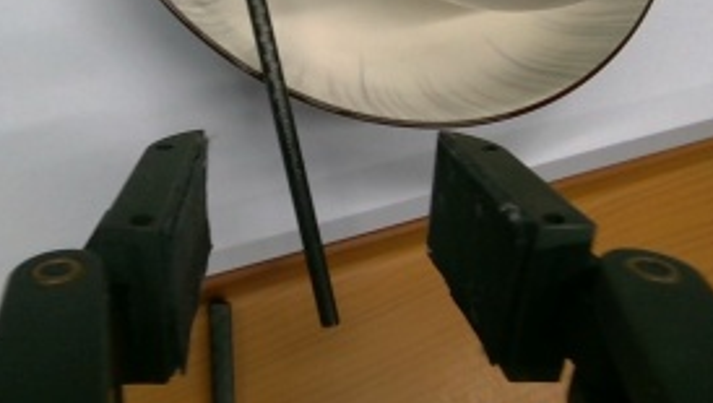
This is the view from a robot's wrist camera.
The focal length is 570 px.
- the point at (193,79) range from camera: 16.0 cm.
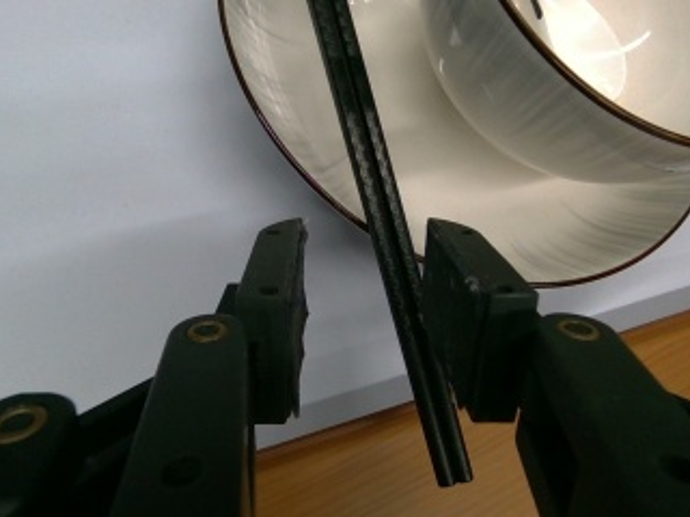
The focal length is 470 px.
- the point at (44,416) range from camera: 5.6 cm.
